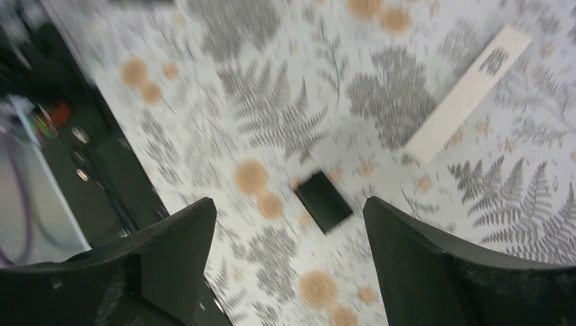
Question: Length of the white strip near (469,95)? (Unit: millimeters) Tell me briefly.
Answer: Looks like 153 mm.

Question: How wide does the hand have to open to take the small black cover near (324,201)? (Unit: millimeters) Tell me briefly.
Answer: 39 mm wide.

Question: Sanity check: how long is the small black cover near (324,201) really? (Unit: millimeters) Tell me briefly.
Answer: Approximately 59 mm.

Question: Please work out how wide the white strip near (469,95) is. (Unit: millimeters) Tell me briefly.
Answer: About 28 mm across.

